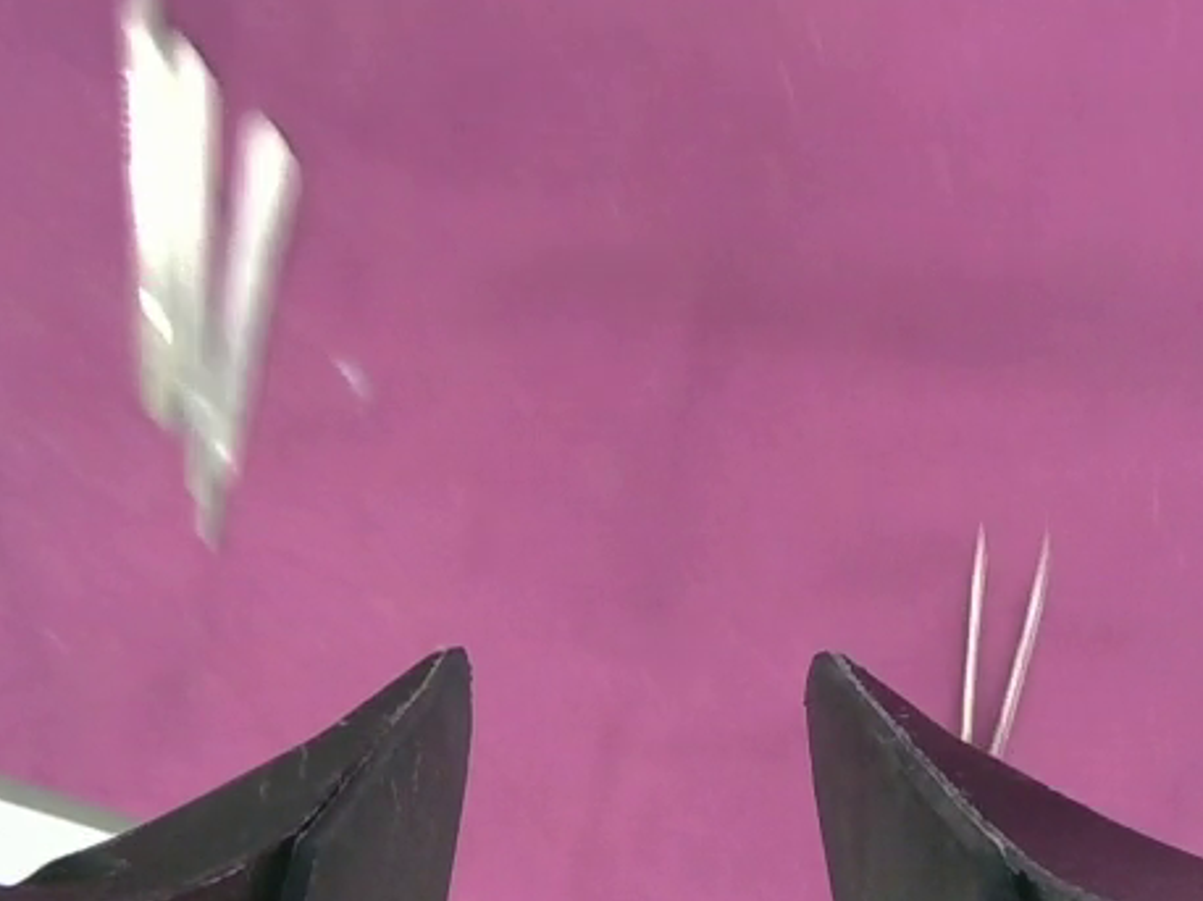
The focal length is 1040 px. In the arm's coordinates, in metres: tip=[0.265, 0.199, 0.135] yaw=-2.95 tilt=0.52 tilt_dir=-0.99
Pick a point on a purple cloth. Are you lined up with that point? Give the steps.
Purple cloth: pixel (768, 245)
Going straight down, the gripper lands at: (749, 432)
Error right in the picture ≈ 0.003 m
Error up in the picture ≈ 0.046 m
Picture right, in the arm's axes = (cos(yaw), sin(yaw)) = (cos(-2.95), sin(-2.95)) = (-0.982, -0.190)
Picture up, in the arm's axes = (-sin(yaw), cos(yaw)) = (0.190, -0.982)
Move = error right × picture right + error up × picture up = 0.003 × (-0.982, -0.190) + 0.046 × (0.190, -0.982) = (0.006, -0.046) m
Target = tip + move = (0.265, 0.199) + (0.006, -0.046) = (0.271, 0.153) m
Length of the move = √(0.006² + (-0.046)²) = 0.046 m
Lined up (within 0.02 m)? 0.046 ≥ 0.02, so no
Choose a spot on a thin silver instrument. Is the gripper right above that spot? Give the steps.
Thin silver instrument: pixel (1041, 566)
Going straight down, the gripper lands at: (749, 432)
Error right in the picture ≈ 0.075 m
Error up in the picture ≈ -0.031 m
Picture right, in the arm's axes = (cos(yaw), sin(yaw)) = (cos(-2.95), sin(-2.95)) = (-0.982, -0.190)
Picture up, in the arm's axes = (-sin(yaw), cos(yaw)) = (0.190, -0.982)
Move = error right × picture right + error up × picture up = 0.075 × (-0.982, -0.190) + (-0.031) × (0.190, -0.982) = (-0.080, 0.016) m
Target = tip + move = (0.265, 0.199) + (-0.080, 0.016) = (0.185, 0.215) m
Length of the move = √((-0.080)² + 0.016²) = 0.082 m
Lined up (within 0.02 m)? 0.082 ≥ 0.02, so no
